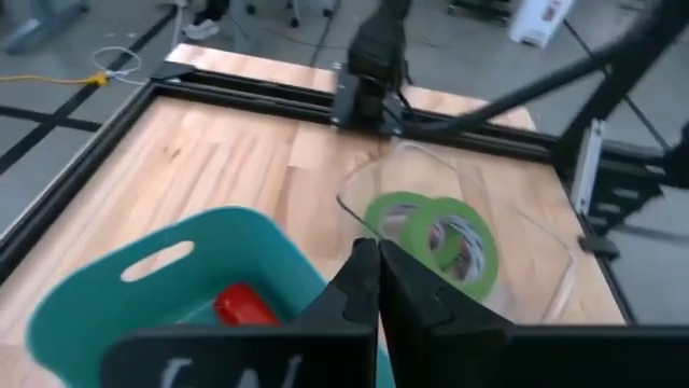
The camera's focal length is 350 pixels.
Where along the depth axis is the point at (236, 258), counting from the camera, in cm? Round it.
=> I'd estimate 35 centimetres.
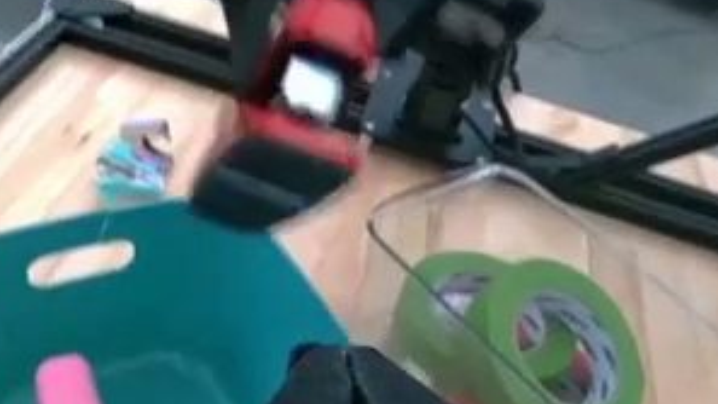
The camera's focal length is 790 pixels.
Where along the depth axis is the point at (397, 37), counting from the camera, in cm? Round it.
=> I'd estimate 32 centimetres.
